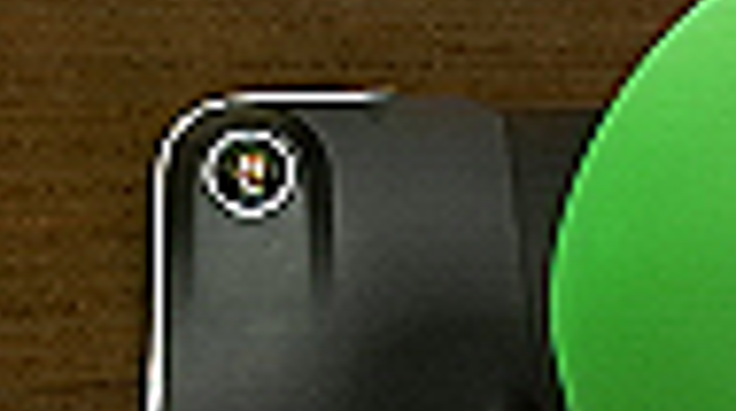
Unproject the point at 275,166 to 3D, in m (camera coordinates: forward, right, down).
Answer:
(0.450, -0.056, -0.024)

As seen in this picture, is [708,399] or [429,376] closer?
[708,399]

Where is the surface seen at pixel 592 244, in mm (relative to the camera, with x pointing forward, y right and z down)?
(139, 46, 8)

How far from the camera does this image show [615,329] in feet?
0.42

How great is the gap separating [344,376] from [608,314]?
320 mm

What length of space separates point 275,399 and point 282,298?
0.06 meters

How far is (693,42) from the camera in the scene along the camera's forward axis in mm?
133

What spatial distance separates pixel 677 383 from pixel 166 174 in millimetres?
382

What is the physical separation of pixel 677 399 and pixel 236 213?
1.183 ft

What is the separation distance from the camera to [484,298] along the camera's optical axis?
45.5cm

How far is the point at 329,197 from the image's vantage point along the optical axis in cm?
46.3

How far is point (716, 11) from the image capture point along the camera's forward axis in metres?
0.13

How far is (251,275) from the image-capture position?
44.5 cm

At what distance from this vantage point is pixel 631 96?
0.465ft

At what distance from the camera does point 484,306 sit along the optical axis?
45.4 cm

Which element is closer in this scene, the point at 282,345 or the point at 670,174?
the point at 670,174

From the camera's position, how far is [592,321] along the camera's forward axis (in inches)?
5.36

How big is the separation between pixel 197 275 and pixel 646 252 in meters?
0.35

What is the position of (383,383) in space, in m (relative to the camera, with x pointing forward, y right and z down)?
(0.435, 0.011, 0.108)

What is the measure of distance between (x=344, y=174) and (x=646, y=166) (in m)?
0.35

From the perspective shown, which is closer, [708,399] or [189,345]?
[708,399]
